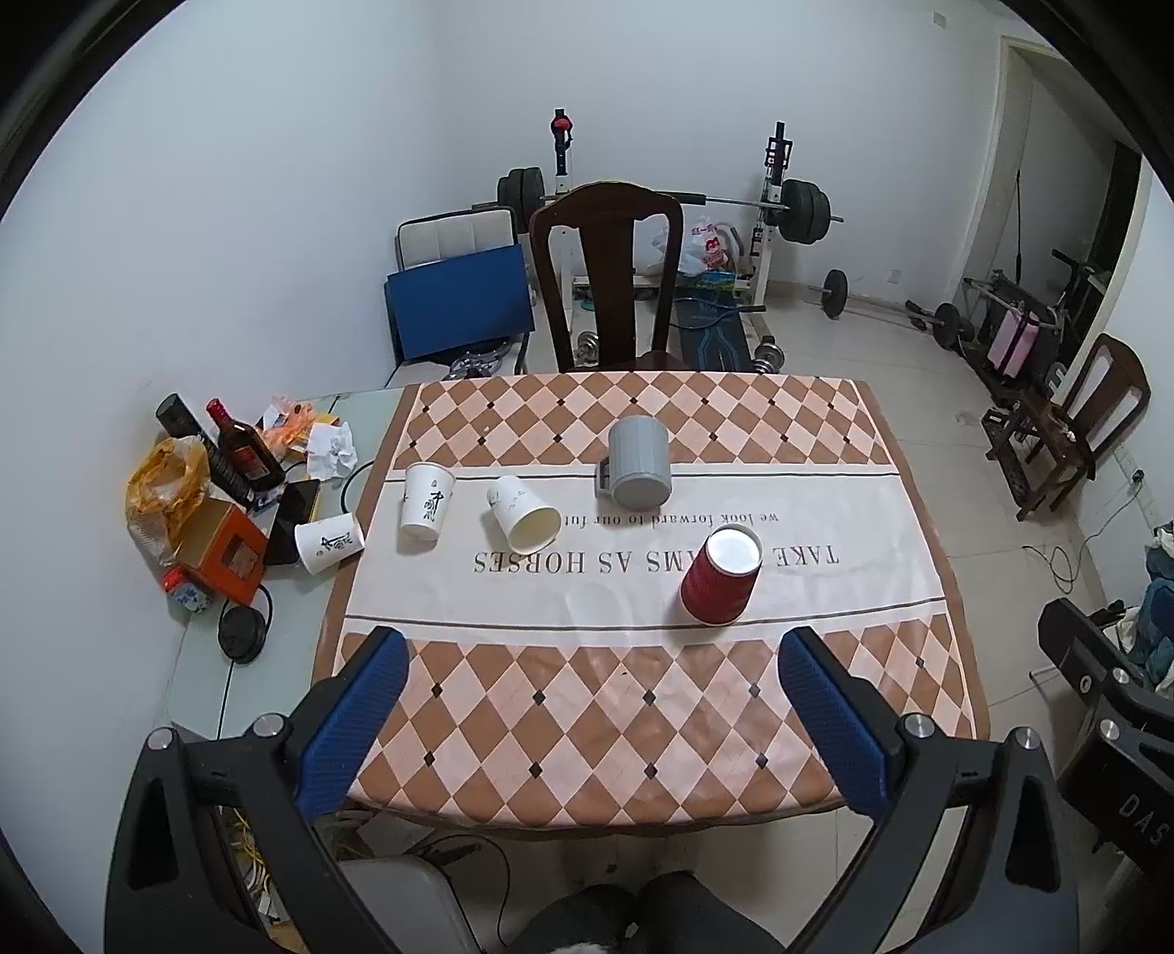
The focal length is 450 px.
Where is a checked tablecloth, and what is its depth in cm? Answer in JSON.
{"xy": [588, 705], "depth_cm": 45.3}
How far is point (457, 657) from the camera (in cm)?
49.0
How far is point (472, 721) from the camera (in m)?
0.444
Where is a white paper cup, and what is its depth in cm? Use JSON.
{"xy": [522, 514], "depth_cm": 52.3}
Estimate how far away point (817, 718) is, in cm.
8.4
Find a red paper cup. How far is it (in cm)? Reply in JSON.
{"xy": [720, 577], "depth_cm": 43.3}
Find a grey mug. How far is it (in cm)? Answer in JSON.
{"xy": [640, 472], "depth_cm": 54.9}
